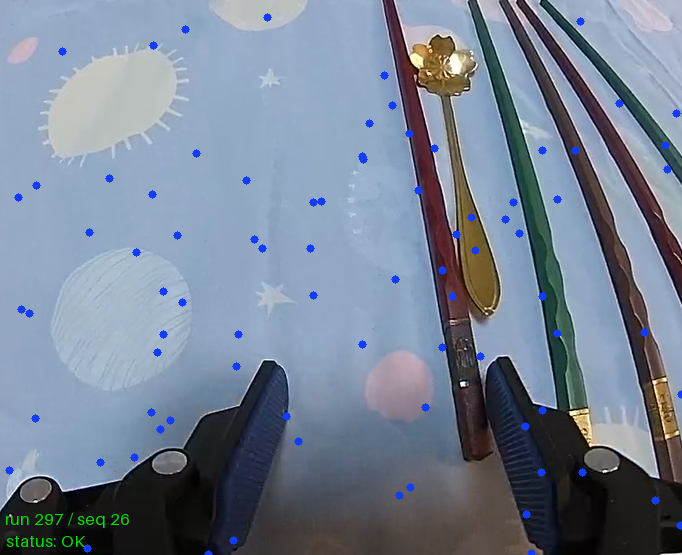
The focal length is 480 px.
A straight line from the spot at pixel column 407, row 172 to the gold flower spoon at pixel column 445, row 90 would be 4.6 cm long.
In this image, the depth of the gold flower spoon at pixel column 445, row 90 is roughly 17.9 cm.
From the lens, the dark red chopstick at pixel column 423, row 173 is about 16.1 cm away.
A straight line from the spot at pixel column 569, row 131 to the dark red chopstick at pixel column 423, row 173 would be 6.8 cm long.
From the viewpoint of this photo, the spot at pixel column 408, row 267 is 14.7 cm away.
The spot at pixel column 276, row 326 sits 13.9 cm from the camera.
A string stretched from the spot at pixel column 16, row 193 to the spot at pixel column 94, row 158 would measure 3.8 cm.
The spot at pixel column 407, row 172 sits 16.3 cm from the camera.
